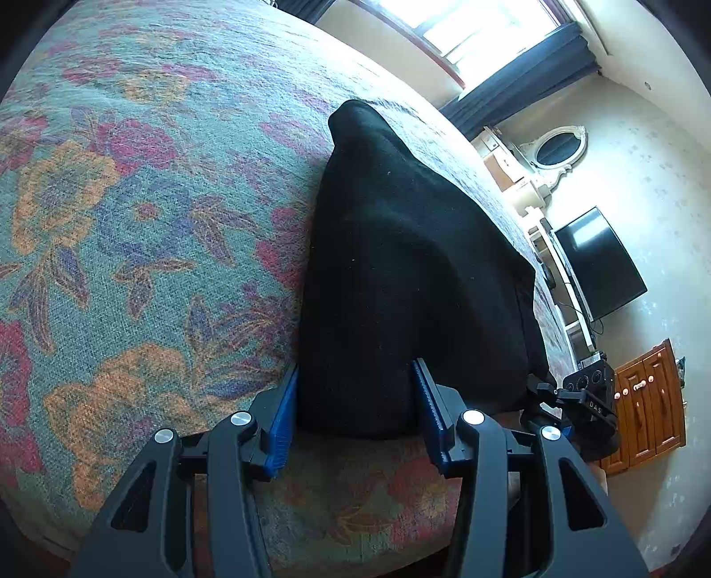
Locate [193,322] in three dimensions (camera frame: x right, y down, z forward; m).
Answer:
(-0.067, 0.010, 0.098)

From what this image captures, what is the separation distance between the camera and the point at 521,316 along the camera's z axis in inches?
9.84

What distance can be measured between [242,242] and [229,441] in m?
0.099

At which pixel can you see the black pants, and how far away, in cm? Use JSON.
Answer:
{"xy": [400, 276], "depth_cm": 12.2}

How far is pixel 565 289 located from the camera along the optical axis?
5.280 ft

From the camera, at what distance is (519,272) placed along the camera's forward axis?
0.276 metres

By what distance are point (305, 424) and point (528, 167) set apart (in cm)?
310.6

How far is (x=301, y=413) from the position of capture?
0.101m

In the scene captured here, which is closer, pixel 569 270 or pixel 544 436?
pixel 544 436

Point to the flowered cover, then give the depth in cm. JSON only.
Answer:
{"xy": [133, 222], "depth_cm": 9.4}

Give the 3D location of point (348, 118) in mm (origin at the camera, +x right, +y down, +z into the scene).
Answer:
(-6, -142, 185)

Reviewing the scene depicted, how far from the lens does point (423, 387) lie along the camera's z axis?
9.7 centimetres

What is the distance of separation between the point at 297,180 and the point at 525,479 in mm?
211

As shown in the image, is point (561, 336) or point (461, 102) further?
point (461, 102)

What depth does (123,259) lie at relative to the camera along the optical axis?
3.35 inches

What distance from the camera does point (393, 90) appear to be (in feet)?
2.412

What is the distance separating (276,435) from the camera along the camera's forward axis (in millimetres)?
72

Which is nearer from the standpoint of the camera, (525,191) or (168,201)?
(168,201)

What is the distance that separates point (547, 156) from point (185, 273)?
132.46 inches
